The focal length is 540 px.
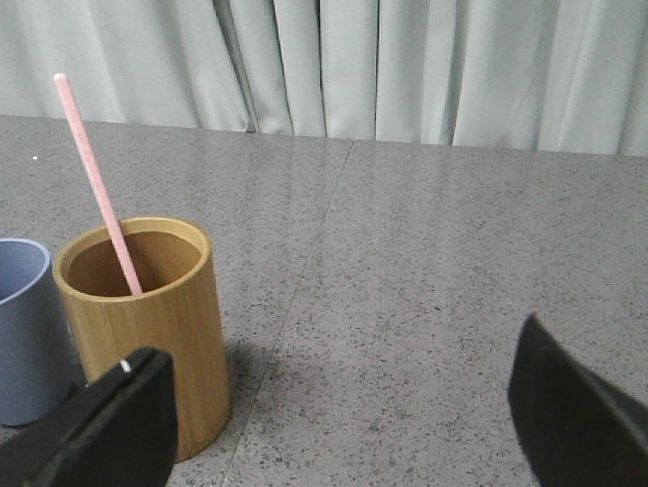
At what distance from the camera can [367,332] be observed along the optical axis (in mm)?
433

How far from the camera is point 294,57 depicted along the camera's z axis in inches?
28.60

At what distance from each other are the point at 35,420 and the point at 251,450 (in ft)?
0.477

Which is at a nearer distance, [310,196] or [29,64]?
[310,196]

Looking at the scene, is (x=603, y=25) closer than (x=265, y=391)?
No

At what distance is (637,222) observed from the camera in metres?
0.573

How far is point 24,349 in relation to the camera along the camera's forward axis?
0.326 m

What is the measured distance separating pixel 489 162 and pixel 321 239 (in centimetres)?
28.4

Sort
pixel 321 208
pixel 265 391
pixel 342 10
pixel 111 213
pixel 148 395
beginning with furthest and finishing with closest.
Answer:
pixel 342 10 > pixel 321 208 > pixel 265 391 > pixel 111 213 > pixel 148 395

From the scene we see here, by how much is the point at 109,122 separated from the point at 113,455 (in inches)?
32.71

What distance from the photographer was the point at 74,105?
277 millimetres

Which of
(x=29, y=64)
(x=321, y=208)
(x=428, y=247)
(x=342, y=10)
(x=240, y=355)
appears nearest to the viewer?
(x=240, y=355)

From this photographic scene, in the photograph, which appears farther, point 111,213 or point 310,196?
point 310,196

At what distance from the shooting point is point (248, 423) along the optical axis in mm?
360

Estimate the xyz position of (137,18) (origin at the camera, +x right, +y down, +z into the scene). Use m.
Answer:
(-0.253, -0.306, 0.737)

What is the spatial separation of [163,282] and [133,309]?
0.082m

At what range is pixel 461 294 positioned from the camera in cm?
47.2

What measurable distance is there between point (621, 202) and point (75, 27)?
2.475 feet

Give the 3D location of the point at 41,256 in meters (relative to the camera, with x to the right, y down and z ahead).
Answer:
(-0.178, 0.008, 0.345)

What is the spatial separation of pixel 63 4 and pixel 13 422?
0.626 metres

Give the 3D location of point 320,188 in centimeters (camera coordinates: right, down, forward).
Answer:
(-0.4, -6.6, 64.5)

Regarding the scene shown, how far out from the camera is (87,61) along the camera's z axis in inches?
31.34

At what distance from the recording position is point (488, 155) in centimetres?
72.1
